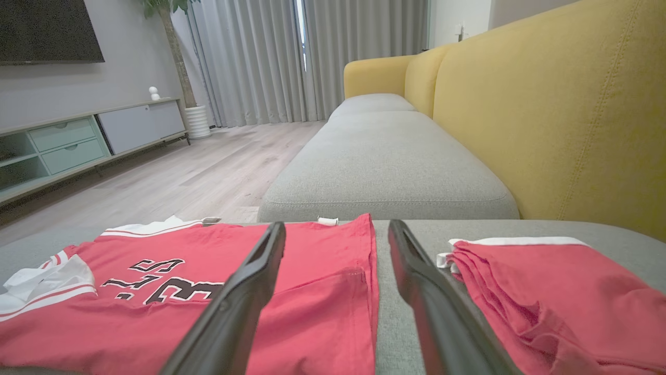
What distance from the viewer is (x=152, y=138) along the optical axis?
7.547ft

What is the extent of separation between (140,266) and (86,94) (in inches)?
105.80

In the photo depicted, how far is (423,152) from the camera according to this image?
2.160 ft

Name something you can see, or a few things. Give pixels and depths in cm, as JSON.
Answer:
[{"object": "yellow backrest", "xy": [572, 104], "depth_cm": 39.8}, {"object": "jersey", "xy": [322, 292], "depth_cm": 21.1}]

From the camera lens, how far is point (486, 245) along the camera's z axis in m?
0.264

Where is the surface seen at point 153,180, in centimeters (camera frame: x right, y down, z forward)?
(-128.8, -19.4, 180.9)

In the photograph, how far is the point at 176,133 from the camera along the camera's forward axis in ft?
8.516

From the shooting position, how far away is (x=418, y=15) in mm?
2879

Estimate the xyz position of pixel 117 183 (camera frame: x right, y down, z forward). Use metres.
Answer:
(-1.564, -0.177, 1.812)

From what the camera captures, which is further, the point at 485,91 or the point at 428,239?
the point at 485,91

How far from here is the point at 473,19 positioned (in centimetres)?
153.7

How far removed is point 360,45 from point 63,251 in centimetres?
348.8

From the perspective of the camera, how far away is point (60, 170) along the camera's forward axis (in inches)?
62.48

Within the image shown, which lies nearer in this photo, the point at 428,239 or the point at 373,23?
the point at 428,239

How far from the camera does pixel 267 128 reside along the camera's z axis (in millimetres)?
3267

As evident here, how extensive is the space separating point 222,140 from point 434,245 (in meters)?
2.972

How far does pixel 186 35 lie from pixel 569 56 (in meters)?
4.064
